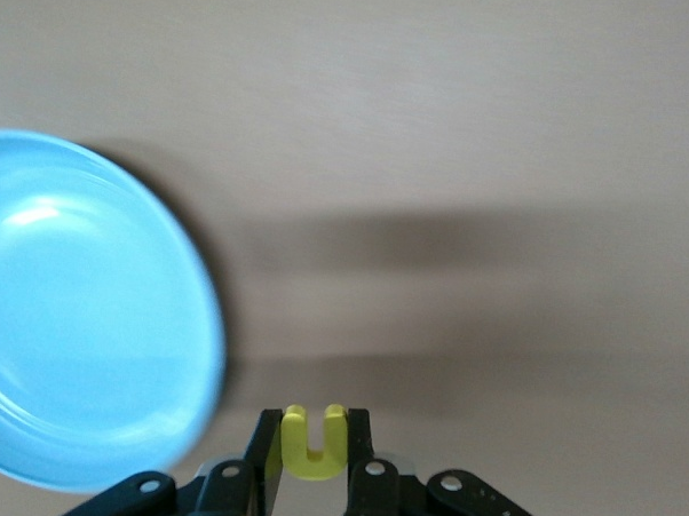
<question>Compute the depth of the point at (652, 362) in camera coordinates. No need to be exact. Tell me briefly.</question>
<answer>22 cm.</answer>
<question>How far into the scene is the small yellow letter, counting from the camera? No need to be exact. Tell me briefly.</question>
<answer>Looks like 15 cm.</answer>
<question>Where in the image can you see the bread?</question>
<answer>I don't see any bread in this image.</answer>
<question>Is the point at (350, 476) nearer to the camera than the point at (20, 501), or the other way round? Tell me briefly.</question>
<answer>Going with the point at (350, 476).</answer>
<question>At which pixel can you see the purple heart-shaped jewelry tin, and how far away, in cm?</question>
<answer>I can't see the purple heart-shaped jewelry tin here.</answer>
